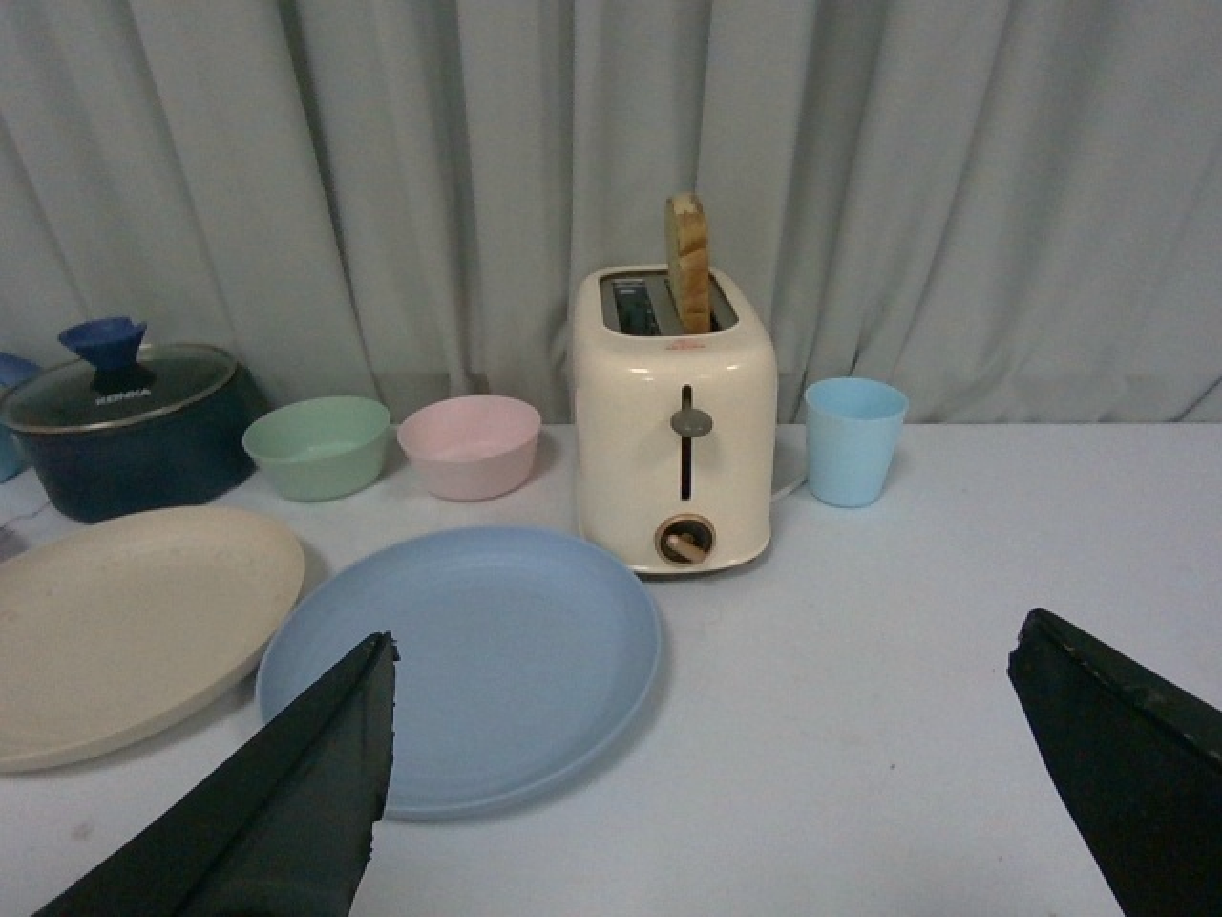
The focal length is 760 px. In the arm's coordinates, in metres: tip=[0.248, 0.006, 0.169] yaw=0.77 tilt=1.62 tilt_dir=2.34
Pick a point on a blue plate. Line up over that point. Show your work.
Blue plate: pixel (466, 658)
Going straight down, the gripper lands: below the image
Gap right in the image ≈ -0.101 m
Gap up in the image ≈ 0.274 m
Image right, in the arm's axes = (cos(yaw), sin(yaw)) = (cos(0.77), sin(0.77)) = (0.718, 0.696)
Image up, in the arm's axes = (-sin(yaw), cos(yaw)) = (-0.696, 0.718)
Move = gap right * image right + gap up * image up = -0.101 * (0.718, 0.696) + 0.274 * (-0.696, 0.718) = (-0.263, 0.126) m
Target = tip + move = (0.248, 0.006) + (-0.263, 0.126) = (-0.015, 0.132) m
Distance to move = sqrt((-0.263)^2 + 0.126^2) = 0.292 m
Lined up to begin with (within 0.02 m)? 0.292 >= 0.02, so no
